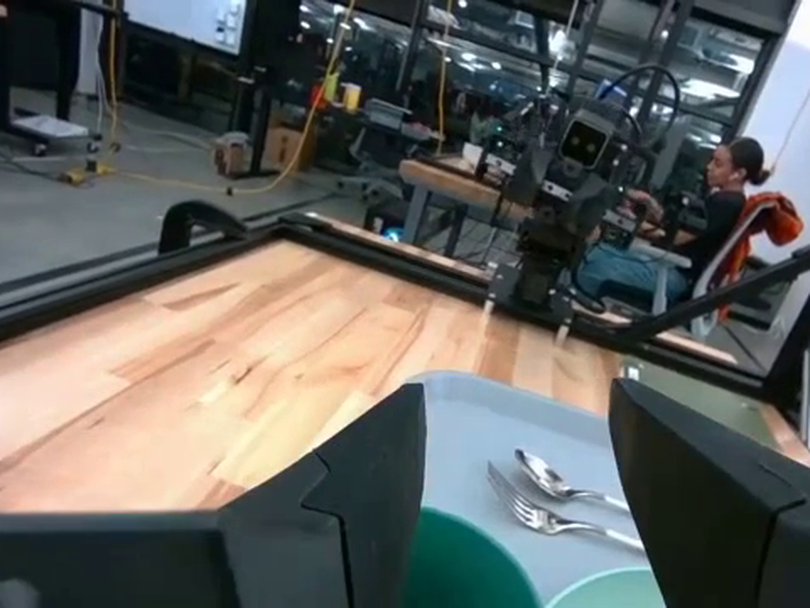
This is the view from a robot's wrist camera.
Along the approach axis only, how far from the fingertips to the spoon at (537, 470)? 251mm along the approach axis.
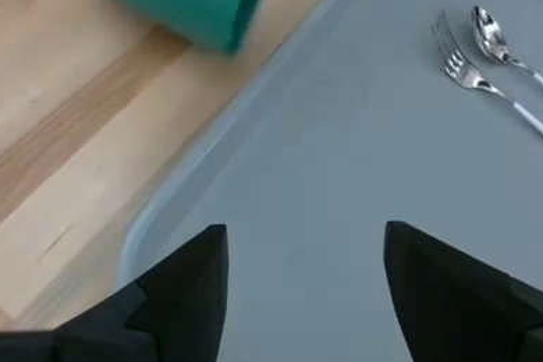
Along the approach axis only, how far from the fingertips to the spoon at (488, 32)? 288mm along the approach axis.
